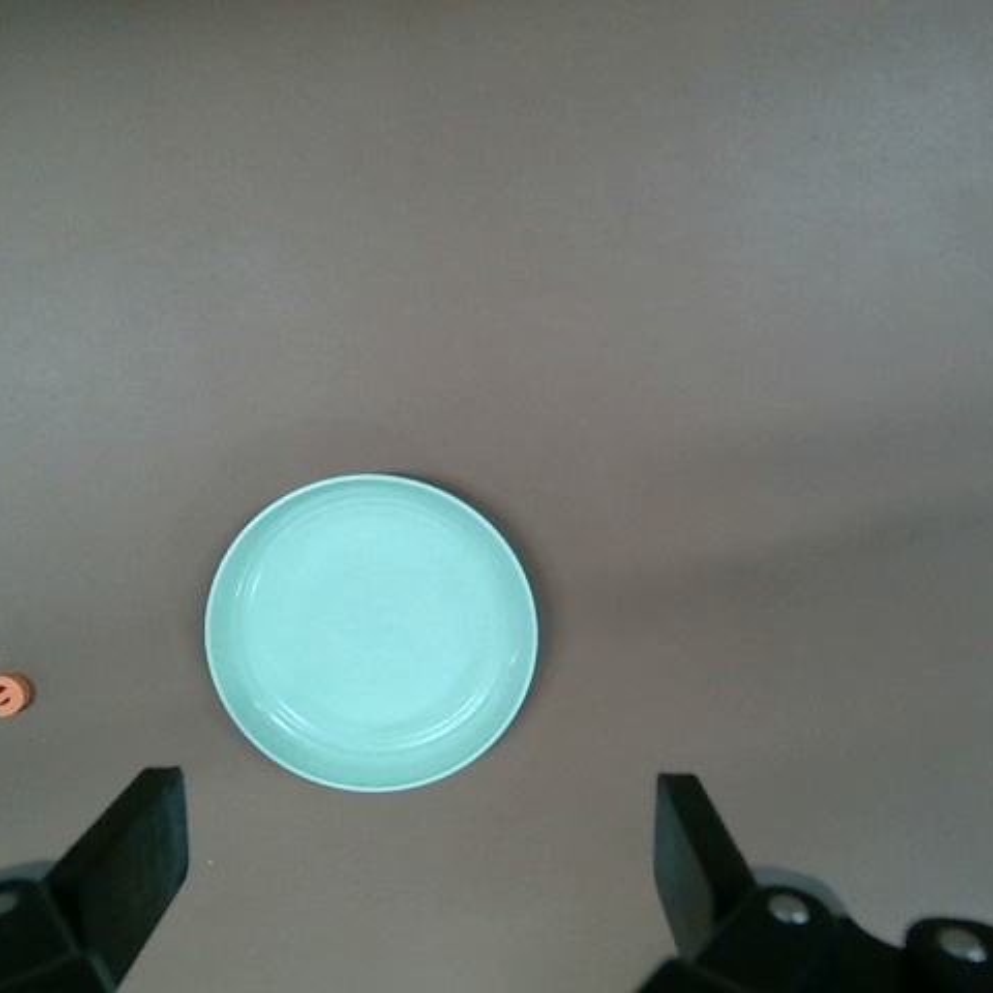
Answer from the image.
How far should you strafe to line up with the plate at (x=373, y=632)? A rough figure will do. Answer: left by 53 millimeters
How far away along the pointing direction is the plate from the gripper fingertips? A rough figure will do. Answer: 329 millimeters
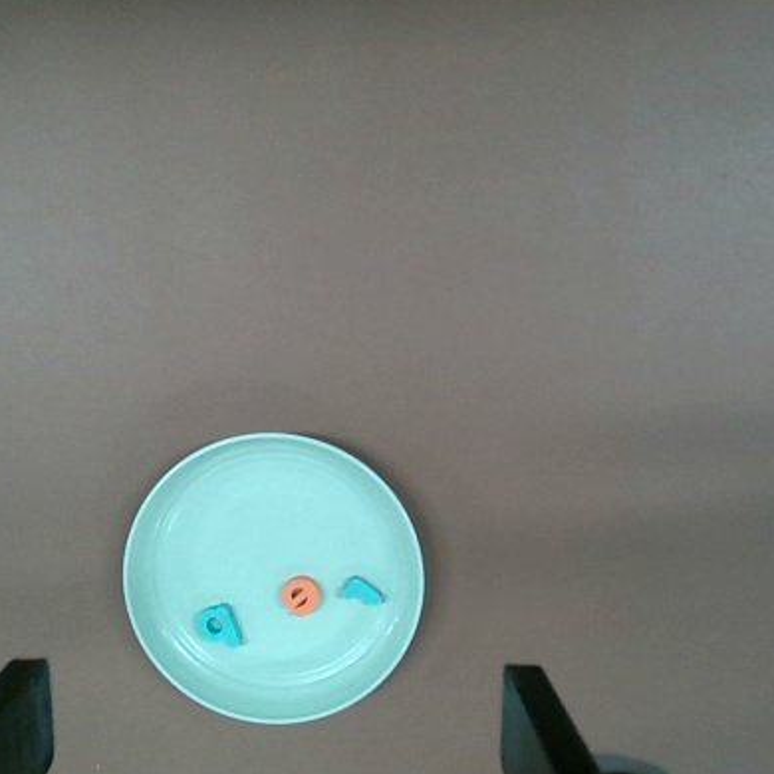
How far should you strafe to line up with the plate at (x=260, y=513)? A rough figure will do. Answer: left by 35 millimeters
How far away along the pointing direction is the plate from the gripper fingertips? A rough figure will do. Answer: 350 millimeters
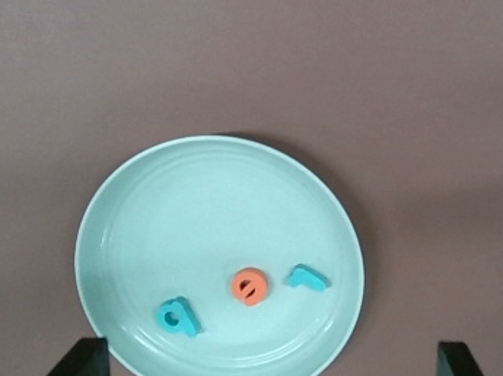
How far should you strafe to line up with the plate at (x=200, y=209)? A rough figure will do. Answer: left by 67 millimeters
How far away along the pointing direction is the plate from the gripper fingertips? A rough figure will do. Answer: 230 millimeters
